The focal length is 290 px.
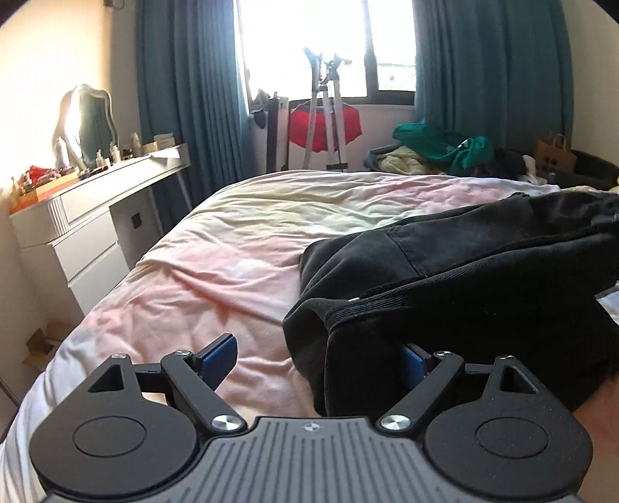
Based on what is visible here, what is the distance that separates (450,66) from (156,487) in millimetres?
1981

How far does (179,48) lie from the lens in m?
1.386

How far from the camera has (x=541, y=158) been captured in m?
1.281

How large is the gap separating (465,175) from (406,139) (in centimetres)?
39.4

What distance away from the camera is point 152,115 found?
1.623m

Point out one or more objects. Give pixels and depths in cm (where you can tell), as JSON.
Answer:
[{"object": "pink bed sheet", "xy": [232, 252], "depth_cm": 40.6}, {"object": "paper bag", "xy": [553, 149]}, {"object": "white dresser", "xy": [89, 221], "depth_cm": 90.5}, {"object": "black garment", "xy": [464, 279]}]

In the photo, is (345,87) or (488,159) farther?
(345,87)

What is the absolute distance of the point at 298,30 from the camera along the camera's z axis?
4.873 ft

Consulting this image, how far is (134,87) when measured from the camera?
4.884 ft

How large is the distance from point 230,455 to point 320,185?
61.6 centimetres

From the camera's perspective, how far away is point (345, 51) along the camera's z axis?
60.48 inches

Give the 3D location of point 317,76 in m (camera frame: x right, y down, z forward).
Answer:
(0.027, -0.862, 1.093)

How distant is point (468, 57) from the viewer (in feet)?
4.023

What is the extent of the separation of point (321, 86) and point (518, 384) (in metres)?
1.380

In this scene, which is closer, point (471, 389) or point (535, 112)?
point (471, 389)

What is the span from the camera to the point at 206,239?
452 mm

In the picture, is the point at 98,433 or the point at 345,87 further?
the point at 345,87

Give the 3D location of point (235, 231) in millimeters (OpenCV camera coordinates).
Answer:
(-128, -63, 472)
